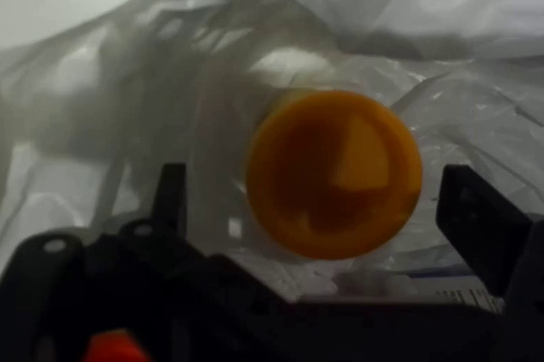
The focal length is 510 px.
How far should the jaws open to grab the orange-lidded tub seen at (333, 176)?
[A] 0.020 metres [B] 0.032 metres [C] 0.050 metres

[C] 0.050 metres

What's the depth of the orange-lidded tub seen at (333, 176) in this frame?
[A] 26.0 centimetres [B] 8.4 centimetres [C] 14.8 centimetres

[C] 14.8 centimetres

